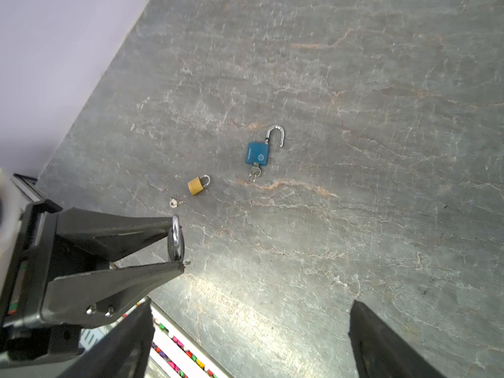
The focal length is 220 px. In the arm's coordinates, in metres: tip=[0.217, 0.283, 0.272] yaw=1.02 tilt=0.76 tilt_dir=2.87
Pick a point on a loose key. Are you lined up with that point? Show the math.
Loose key: pixel (175, 202)
Spot straight below the gripper: (290, 268)
Error right in the picture ≈ -0.208 m
Error up in the picture ≈ 0.107 m
Picture right, in the arm's axes = (cos(yaw), sin(yaw)) = (cos(1.02), sin(1.02)) = (0.523, 0.852)
Picture up, in the arm's axes = (-sin(yaw), cos(yaw)) = (-0.852, 0.523)
Move = error right · picture right + error up · picture up = -0.208 · (0.523, 0.852) + 0.107 · (-0.852, 0.523) = (-0.200, -0.121) m
Target = tip + move = (0.217, 0.283) + (-0.200, -0.121) = (0.017, 0.162) m
Length of the move = √((-0.200)² + (-0.121)²) = 0.234 m
Lined up (within 0.02 m)? 0.234 ≥ 0.02, so no
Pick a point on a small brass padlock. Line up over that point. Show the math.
Small brass padlock: pixel (197, 185)
Spot straight below the gripper: (290, 268)
Error right in the picture ≈ -0.158 m
Error up in the picture ≈ 0.132 m
Picture right, in the arm's axes = (cos(yaw), sin(yaw)) = (cos(1.02), sin(1.02)) = (0.523, 0.852)
Picture up, in the arm's axes = (-sin(yaw), cos(yaw)) = (-0.852, 0.523)
Move = error right · picture right + error up · picture up = -0.158 · (0.523, 0.852) + 0.132 · (-0.852, 0.523) = (-0.195, -0.066) m
Target = tip + move = (0.217, 0.283) + (-0.195, -0.066) = (0.022, 0.217) m
Length of the move = √((-0.195)² + (-0.066)²) = 0.206 m
Lined up already (within 0.02 m)? 0.206 ≥ 0.02, so no
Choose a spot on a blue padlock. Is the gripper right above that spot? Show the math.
Blue padlock: pixel (257, 154)
Spot straight below the gripper: (290, 268)
Error right in the picture ≈ -0.047 m
Error up in the picture ≈ 0.173 m
Picture right, in the arm's axes = (cos(yaw), sin(yaw)) = (cos(1.02), sin(1.02)) = (0.523, 0.852)
Picture up, in the arm's axes = (-sin(yaw), cos(yaw)) = (-0.852, 0.523)
Move = error right · picture right + error up · picture up = -0.047 · (0.523, 0.852) + 0.173 · (-0.852, 0.523) = (-0.172, 0.050) m
Target = tip + move = (0.217, 0.283) + (-0.172, 0.050) = (0.045, 0.333) m
Length of the move = √((-0.172)² + 0.050²) = 0.179 m
Lined up (within 0.02 m)? 0.179 ≥ 0.02, so no
